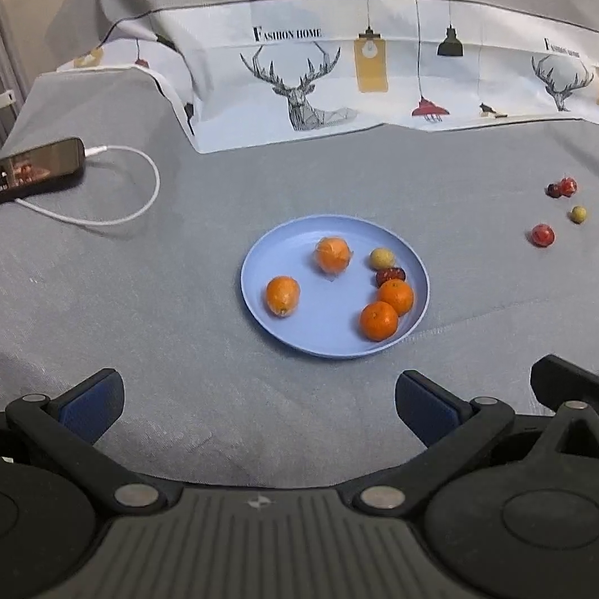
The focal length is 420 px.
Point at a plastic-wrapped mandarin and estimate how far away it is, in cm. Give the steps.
Location: (333, 253)
Edges: (323, 272), (341, 238)
Size in the image = √((341 − 323)² + (272 − 238)²) = 38 px
Physical size ≈ 4.1 cm
Distance from the camera = focal length × physical size ÷ size in the image = 420 × 4.1 ÷ 38 = 45.3 cm
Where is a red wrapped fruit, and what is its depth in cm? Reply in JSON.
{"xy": [542, 235], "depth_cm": 45.4}
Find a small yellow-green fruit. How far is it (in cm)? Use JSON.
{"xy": [382, 258], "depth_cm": 44.3}
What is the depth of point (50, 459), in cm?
6.7
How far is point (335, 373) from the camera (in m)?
0.37
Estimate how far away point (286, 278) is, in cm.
41.4
